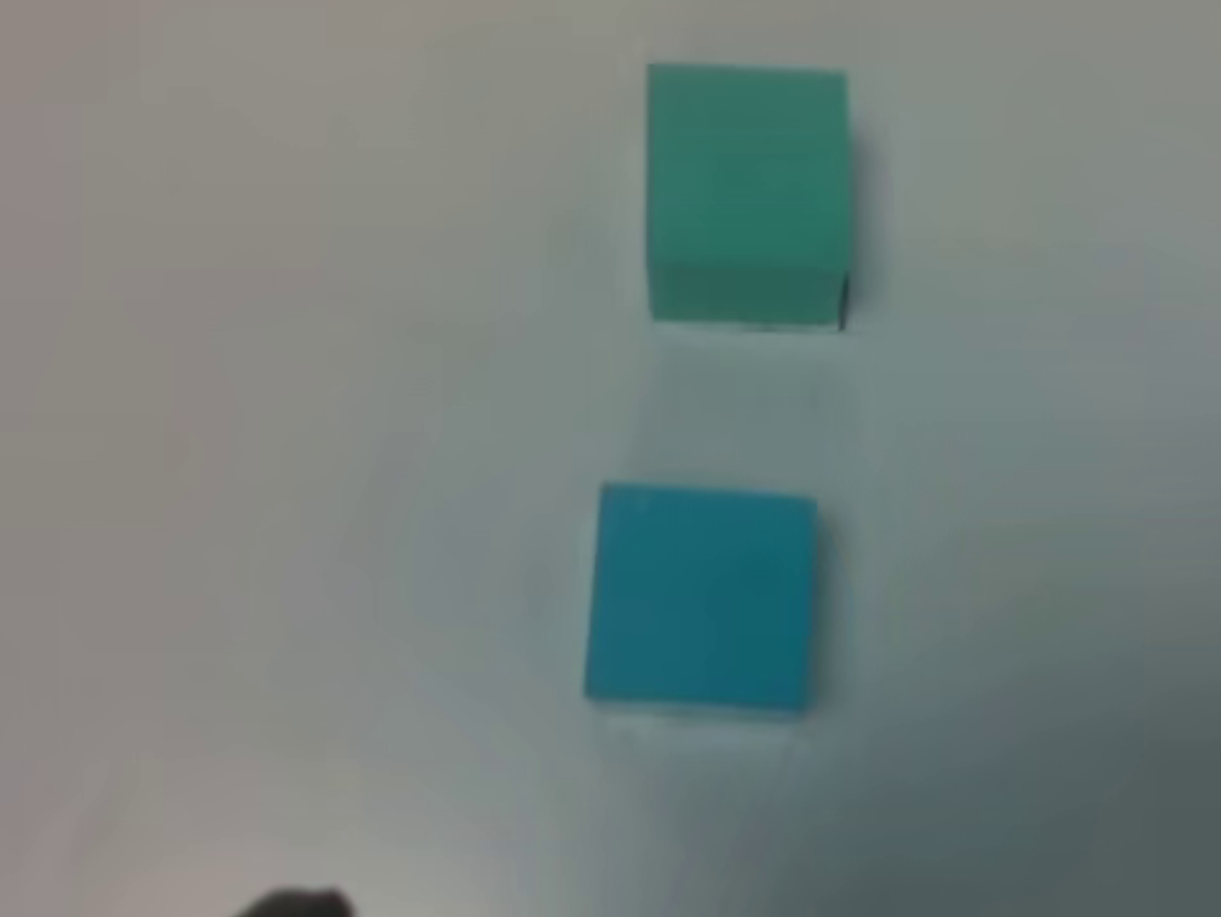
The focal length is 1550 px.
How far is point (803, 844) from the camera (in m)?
0.309
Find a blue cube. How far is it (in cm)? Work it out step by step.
Location: (703, 596)
Edges: (594, 592), (819, 608)
Size in pixels = sqrt((819 - 594)^2 + (608 - 592)^2) = 226 px
True size ≈ 4.0 cm
Depth = focal length * true size / size in pixels = 1550 * 4.0 / 226 = 27.4 cm
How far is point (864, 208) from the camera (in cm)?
34.2
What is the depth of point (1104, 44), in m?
0.358
